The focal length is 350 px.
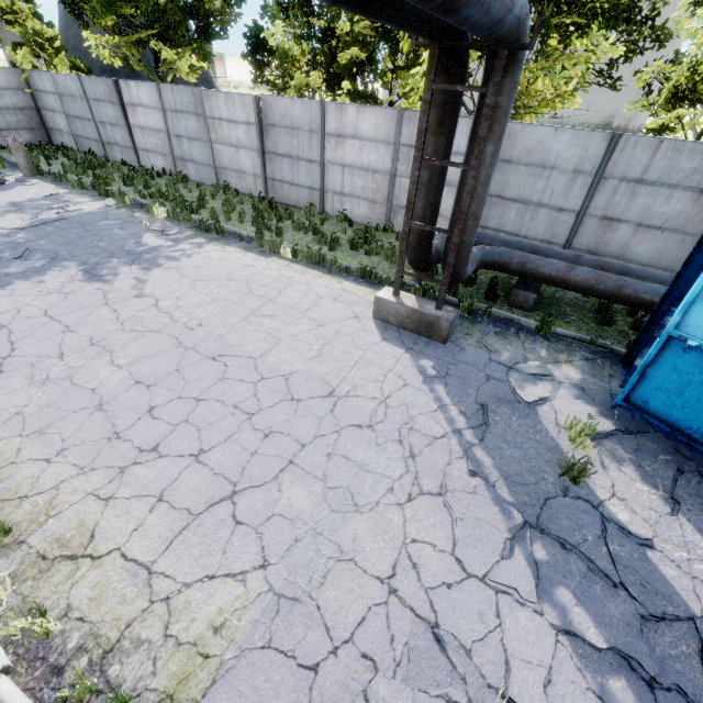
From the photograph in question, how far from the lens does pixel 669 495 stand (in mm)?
4863

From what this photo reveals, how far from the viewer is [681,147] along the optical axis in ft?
26.3

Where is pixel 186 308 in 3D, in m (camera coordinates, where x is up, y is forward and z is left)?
(0.98, 7.90, 3.72)

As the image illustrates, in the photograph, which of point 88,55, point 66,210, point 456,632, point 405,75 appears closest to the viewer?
point 456,632

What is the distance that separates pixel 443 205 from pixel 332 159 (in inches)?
176

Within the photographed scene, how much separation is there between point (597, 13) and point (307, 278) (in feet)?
34.0

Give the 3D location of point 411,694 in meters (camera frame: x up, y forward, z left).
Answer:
(-3.01, 3.08, -0.52)

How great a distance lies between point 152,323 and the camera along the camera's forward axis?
7.34 metres

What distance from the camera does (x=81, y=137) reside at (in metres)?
19.8

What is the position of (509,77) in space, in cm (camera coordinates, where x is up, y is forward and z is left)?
(418, 537, -241)

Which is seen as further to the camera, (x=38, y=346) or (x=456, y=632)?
(x=38, y=346)

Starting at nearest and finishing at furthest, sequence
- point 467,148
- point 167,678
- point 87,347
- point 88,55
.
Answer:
point 167,678
point 467,148
point 87,347
point 88,55

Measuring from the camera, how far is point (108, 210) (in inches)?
506

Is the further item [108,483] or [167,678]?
[108,483]

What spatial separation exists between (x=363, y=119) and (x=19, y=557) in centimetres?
1308

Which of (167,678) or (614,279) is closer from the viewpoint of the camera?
(167,678)

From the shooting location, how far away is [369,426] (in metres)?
5.50

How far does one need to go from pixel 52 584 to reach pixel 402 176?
1251 centimetres

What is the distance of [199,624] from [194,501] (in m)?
1.33

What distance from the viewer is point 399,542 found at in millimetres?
4133

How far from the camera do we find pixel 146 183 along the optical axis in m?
15.4

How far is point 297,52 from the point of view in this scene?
63.8 feet

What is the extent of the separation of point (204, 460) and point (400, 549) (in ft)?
9.20
